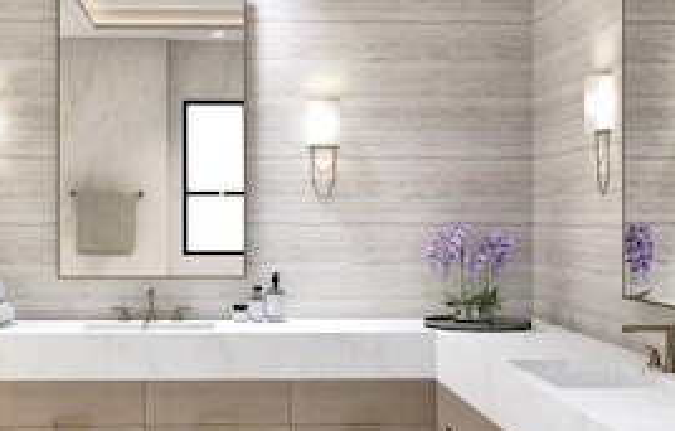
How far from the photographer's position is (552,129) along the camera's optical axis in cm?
483

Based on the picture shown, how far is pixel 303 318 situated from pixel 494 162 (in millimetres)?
1135

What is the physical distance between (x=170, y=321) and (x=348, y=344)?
0.86m

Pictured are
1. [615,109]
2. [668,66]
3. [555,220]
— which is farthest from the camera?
[555,220]

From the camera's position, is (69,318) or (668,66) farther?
(69,318)

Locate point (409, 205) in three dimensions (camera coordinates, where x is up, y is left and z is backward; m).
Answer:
(0.05, -0.32, -5.06)

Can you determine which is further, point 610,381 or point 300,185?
point 300,185

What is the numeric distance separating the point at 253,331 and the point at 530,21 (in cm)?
194

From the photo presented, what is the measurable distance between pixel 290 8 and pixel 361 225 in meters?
1.04

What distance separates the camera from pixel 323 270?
5.02 meters

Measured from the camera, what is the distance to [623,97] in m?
3.77

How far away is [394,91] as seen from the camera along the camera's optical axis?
16.5ft

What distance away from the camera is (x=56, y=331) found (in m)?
4.50

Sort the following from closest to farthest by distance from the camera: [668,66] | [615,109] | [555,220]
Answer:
[668,66] < [615,109] < [555,220]

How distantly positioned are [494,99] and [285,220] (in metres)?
1.11

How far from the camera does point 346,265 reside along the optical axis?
198 inches

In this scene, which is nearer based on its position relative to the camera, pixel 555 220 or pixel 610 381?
pixel 610 381

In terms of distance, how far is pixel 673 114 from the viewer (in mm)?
3383

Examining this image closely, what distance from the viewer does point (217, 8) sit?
4.87 metres

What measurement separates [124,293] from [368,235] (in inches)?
45.2

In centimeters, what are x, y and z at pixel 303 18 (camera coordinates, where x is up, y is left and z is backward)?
(90, 16, -498)

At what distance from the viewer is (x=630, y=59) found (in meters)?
3.73

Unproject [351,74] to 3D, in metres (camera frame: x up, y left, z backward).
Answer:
(0.65, -0.06, -5.01)
